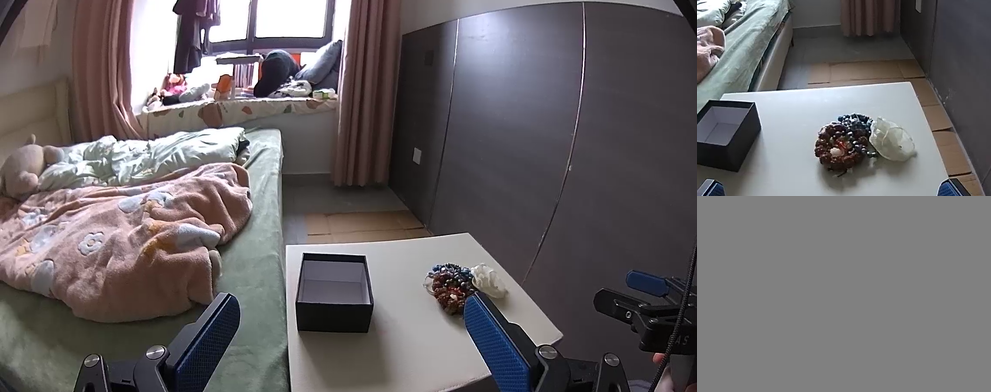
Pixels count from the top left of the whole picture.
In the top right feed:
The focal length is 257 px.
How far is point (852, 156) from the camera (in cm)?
37.8
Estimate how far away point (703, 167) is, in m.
0.396
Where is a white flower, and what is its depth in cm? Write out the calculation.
Position in the image: (892, 141)
Edge pixels: (871, 128), (914, 155)
Span in the image = sqrt((914 - 871)^2 + (155 - 128)^2) = 51 px
Real span ≈ 8.3 cm
Depth = focal length * real span / span in the image = 257 * 8.3 / 51 = 41.8 cm
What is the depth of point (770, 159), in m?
0.411
